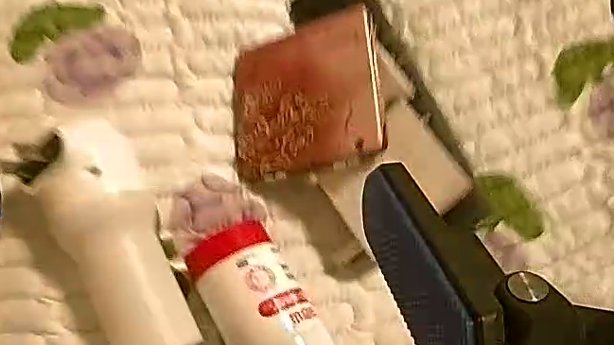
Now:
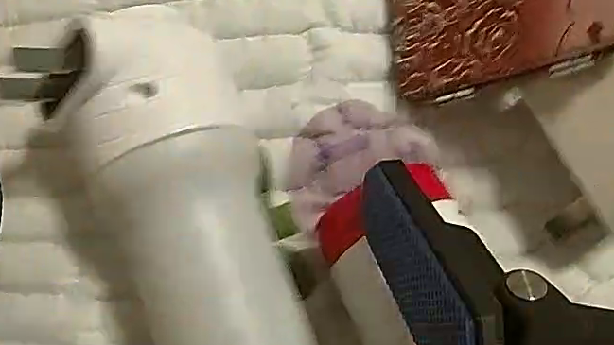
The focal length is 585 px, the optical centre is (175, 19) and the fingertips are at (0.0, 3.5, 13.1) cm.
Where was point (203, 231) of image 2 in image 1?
[127, 252]
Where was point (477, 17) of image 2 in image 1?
[290, 130]
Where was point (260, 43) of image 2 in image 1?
[152, 139]
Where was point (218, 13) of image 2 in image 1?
[124, 118]
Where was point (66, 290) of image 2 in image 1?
[35, 296]
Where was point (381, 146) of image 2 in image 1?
[230, 202]
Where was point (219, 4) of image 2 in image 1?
[124, 112]
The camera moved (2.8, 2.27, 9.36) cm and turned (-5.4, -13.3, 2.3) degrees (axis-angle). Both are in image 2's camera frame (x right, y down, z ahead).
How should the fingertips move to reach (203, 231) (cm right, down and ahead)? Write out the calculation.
Same point in image 1: (127, 252)
Lens distortion: large, but it has little effect on this depth
With the camera's turn undone = (127, 252) rotated by (5.4, 13.3, -2.3) degrees = (271, 191)
Disparity in x = 271 − 203 = 68 px
Pixels from centre = 271 − 175 = 96 px
Depth = (focal length × move right − pixels from centre × move ahead) ÷ disparity = (585 × 2.8 − 96 × 9.36) ÷ 68 = (1638 − 898.56) ÷ 68 = 739.44 ÷ 68 = 10.9 cm
Right of the camera ≈ 0.5 cm
Down from the camera ≈ 4.1 cm
From the fingertips = (right, down, depth) − fingertips = (0.5, 4.1, 10.9) − (0.0, 3.5, 13.1) = (0.5, 0.6, -2.2) cm
Is that point where the fingertips would close? yes
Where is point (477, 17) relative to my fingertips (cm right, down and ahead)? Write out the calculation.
Same point in image 1: (290, 130)
Lens distortion: too large to triangulate
Depth by eye ≈ 14.0 cm
Right of the camera ≈ 8.0 cm
Down from the camera ≈ 0.0 cm
From the fingertips = (right, down, depth) − fingertips = (8.0, 0.0, 14.0) − (0.0, 3.5, 13.1) = (8.0, -3.5, 0.9) cm
Is that point where the fingertips would close? no
